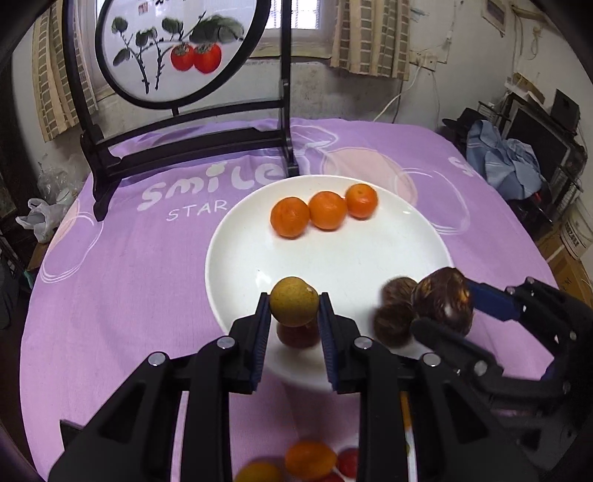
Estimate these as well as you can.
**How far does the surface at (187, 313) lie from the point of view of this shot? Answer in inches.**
7.9 inches

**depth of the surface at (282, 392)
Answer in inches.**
6.3 inches

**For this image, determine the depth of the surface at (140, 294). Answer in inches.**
8.1 inches

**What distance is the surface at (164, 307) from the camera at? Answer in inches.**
7.9 inches

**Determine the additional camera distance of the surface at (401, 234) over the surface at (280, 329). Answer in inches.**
3.9 inches

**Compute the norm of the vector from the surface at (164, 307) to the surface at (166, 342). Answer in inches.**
1.5 inches

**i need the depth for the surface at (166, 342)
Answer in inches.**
7.1 inches

